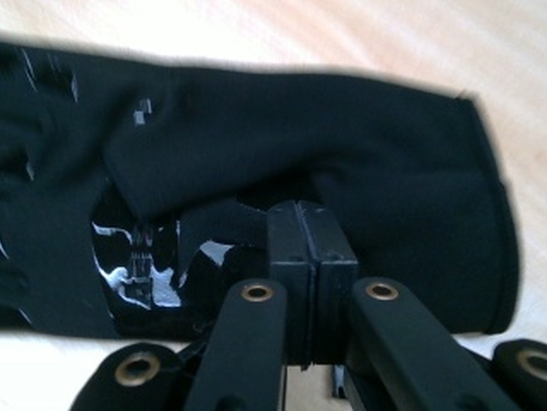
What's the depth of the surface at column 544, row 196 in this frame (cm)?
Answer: 14.9 centimetres.
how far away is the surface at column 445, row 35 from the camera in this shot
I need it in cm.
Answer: The depth is 17.6 centimetres.
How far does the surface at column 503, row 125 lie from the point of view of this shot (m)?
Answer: It's roughly 0.162 metres from the lens.
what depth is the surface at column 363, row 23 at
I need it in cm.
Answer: Depth: 17.3 centimetres.
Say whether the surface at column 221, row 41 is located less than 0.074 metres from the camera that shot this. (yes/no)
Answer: No.
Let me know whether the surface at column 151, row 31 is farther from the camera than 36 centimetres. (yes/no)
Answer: No.
